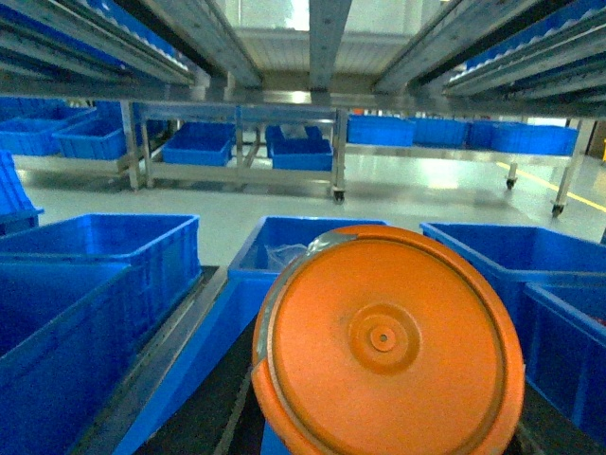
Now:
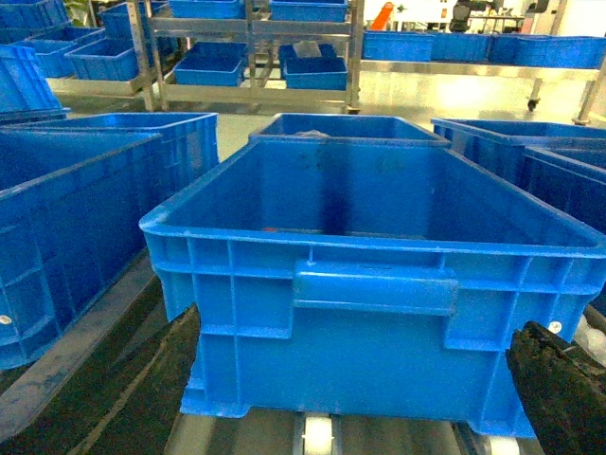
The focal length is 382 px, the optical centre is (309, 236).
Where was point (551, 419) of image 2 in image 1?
on the gripper
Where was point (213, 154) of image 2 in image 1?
[193, 259]
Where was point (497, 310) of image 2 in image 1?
out of view
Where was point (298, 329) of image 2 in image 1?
out of view
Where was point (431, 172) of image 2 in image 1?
hidden
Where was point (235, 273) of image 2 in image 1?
out of view
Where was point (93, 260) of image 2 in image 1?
out of view
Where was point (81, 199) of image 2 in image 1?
[14, 397]
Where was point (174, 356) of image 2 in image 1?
on the gripper
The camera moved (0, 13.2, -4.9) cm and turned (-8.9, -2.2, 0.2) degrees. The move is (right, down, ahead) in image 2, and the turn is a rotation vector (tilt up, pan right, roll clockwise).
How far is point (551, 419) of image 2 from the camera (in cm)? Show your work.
Same point in image 1: it moves with the camera, so can't triangulate
Depth by eye ≈ 8.3 cm
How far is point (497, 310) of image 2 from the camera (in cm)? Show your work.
Same point in image 1: out of view, so can't triangulate
Depth by eye ≈ 25.4 cm
